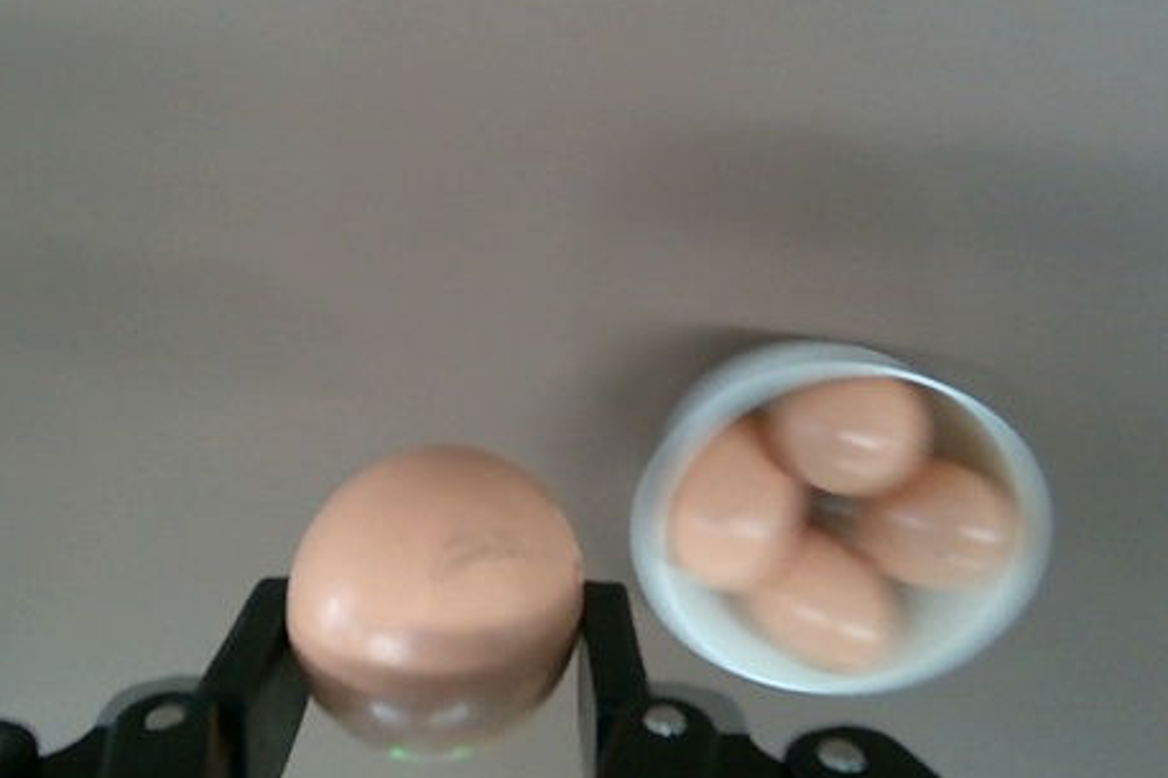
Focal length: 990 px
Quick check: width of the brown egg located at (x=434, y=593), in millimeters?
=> My estimate is 43 mm.
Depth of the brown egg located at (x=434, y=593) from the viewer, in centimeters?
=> Close to 13.4 cm.
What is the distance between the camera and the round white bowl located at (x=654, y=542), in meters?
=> About 0.332 m from the camera.
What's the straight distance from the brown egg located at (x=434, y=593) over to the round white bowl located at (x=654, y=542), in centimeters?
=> Roughly 21.2 cm.
